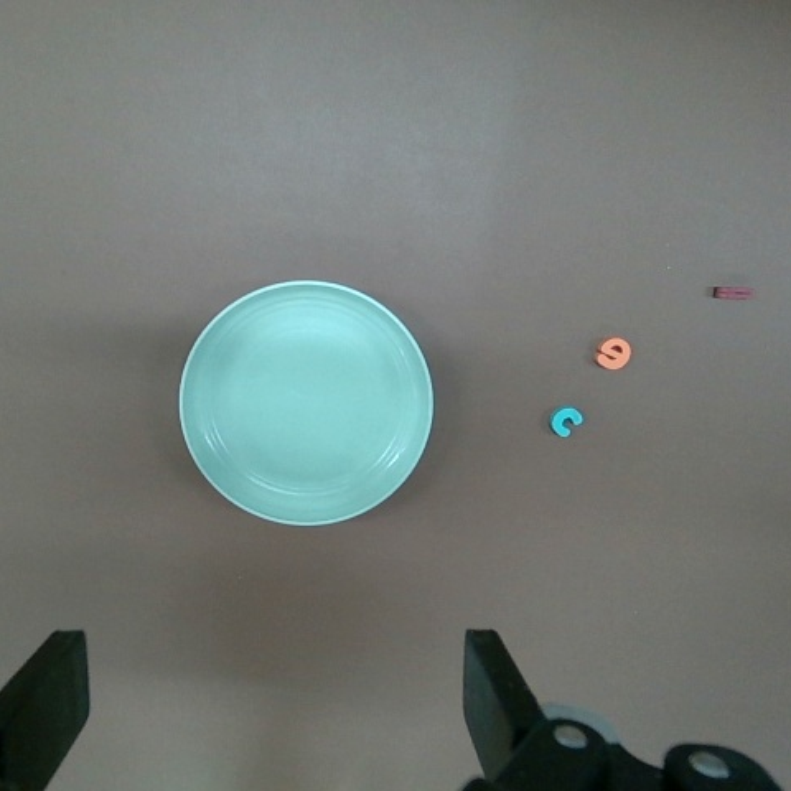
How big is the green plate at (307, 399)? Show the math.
Actual span ≈ 19.5 cm
Edge pixels: (218, 490), (393, 315)
Span in pixels = √((393 − 218)² + (490 − 315)²) = 247 px
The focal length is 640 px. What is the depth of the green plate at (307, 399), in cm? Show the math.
Depth = focal length × actual span ÷ span in pixels = 640 × 19.5 ÷ 247 = 50.5 cm
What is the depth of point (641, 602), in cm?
56.9
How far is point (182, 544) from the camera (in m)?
0.55
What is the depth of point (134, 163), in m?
0.48
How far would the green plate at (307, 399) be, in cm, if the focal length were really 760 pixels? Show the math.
Depth = focal length × actual span ÷ span in pixels = 760 × 19.5 ÷ 247 = 60.0 cm
